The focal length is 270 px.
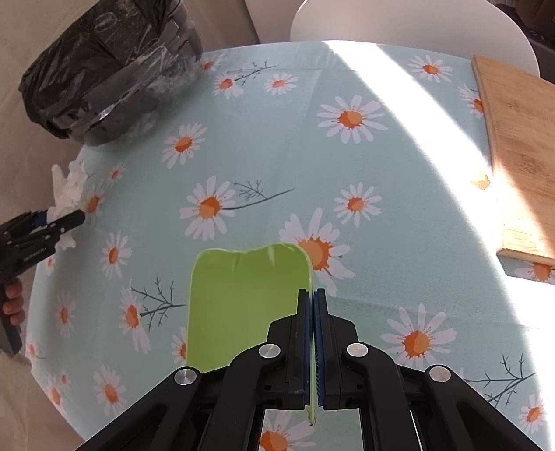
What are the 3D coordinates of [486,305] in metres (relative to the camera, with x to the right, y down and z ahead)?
(0.153, 0.059, 0.149)

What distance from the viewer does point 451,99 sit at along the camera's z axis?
0.216 meters

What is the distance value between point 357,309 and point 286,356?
11.6 centimetres

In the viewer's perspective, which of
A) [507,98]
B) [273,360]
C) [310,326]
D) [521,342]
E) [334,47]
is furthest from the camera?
[334,47]

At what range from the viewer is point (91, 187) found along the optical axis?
320 millimetres

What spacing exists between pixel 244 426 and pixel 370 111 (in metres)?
0.261

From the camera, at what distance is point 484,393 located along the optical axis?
12.5cm

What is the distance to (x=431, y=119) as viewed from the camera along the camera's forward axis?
214 mm

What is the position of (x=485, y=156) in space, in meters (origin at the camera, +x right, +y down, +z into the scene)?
(0.187, -0.065, 0.186)

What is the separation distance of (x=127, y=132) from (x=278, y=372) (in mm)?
332

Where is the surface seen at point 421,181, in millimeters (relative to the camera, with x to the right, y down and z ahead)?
(117, -37, 197)

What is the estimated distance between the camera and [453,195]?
0.185 m

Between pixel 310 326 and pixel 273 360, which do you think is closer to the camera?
pixel 273 360

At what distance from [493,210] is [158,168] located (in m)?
0.338

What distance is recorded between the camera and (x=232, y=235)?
0.226 meters

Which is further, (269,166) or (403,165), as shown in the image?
(269,166)

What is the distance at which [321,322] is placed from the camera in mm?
92

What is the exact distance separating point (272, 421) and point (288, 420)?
0.041ft

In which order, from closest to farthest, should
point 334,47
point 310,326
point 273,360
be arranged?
point 273,360
point 310,326
point 334,47

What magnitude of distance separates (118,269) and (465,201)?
33.9 centimetres

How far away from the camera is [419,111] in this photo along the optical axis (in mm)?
220

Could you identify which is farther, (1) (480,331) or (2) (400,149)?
(2) (400,149)

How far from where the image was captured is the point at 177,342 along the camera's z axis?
0.206 m
